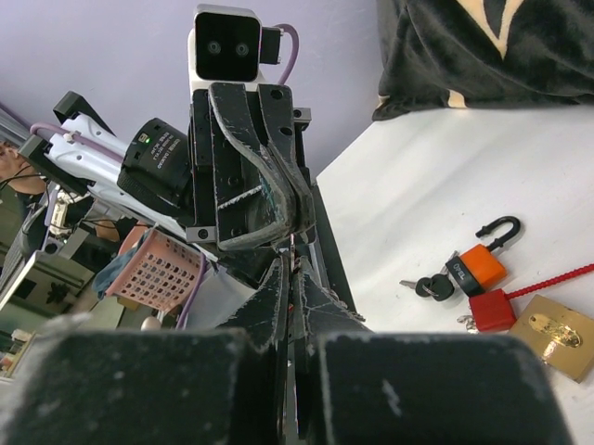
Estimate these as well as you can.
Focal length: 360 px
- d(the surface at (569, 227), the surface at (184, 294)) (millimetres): 810
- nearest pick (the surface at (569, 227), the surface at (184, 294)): surface at (569, 227)
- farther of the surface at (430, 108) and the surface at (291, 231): surface at (430, 108)
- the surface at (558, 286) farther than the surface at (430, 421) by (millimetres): 274
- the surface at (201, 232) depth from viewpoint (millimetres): 214
